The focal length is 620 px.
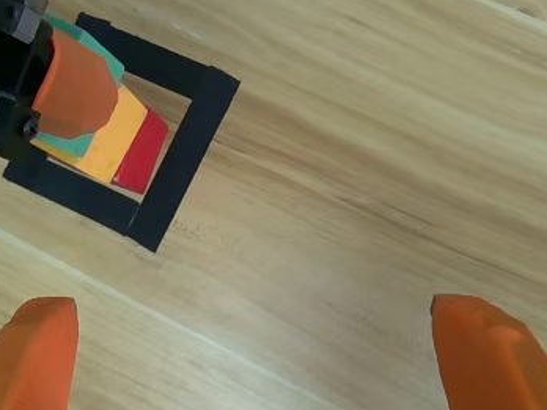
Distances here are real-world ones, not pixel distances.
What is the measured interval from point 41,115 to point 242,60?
0.177 meters

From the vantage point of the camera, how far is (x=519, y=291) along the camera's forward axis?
1.003 ft

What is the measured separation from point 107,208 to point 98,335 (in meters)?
0.070

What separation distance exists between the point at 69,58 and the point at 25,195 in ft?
0.597

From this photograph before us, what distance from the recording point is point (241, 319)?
318 mm

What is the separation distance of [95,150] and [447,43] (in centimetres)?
18.5

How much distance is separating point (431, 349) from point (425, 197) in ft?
0.250

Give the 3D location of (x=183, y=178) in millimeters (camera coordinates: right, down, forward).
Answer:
(-49, -14, 333)

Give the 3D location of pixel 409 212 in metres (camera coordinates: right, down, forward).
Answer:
(0.068, 0.005, 0.318)

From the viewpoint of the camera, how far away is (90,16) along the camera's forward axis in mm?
355

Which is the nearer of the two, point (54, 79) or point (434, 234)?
point (54, 79)

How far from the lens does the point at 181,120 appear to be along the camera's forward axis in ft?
1.112

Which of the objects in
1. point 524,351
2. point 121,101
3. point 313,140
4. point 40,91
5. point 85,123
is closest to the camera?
point 524,351

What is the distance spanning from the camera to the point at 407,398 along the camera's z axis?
0.302 metres

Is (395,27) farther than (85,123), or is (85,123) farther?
(395,27)

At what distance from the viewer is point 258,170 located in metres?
0.330

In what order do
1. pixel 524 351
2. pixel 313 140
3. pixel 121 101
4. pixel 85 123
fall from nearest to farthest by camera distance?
pixel 524 351 < pixel 85 123 < pixel 121 101 < pixel 313 140

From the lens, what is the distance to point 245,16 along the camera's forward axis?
34.4 cm

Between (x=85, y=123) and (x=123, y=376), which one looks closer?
(x=85, y=123)

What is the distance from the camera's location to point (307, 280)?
317mm

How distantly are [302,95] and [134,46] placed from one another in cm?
9.8

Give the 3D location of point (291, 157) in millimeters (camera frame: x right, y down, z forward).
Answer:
(9, -24, 329)

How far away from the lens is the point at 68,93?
0.609 feet
